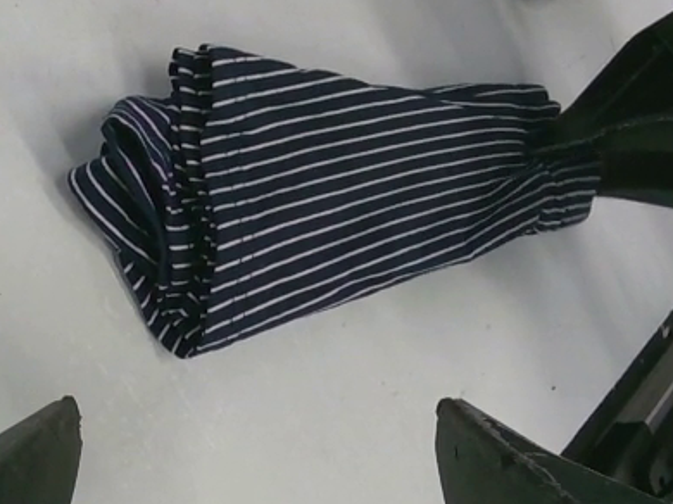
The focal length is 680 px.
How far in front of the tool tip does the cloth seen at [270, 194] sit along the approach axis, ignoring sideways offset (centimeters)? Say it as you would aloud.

Twelve centimetres.

